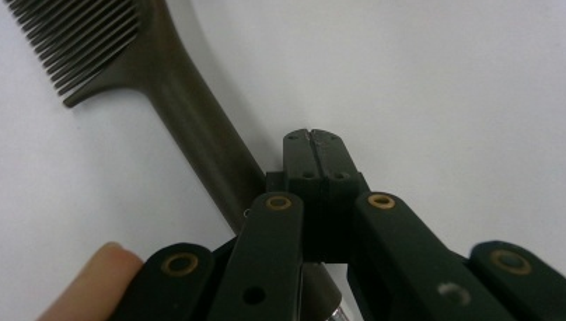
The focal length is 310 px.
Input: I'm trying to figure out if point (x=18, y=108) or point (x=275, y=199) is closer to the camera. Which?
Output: point (x=275, y=199)
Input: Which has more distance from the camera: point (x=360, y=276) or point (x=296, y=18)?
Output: point (x=296, y=18)
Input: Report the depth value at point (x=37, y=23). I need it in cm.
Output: 10.1
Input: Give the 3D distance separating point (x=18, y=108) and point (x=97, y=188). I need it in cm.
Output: 3.8
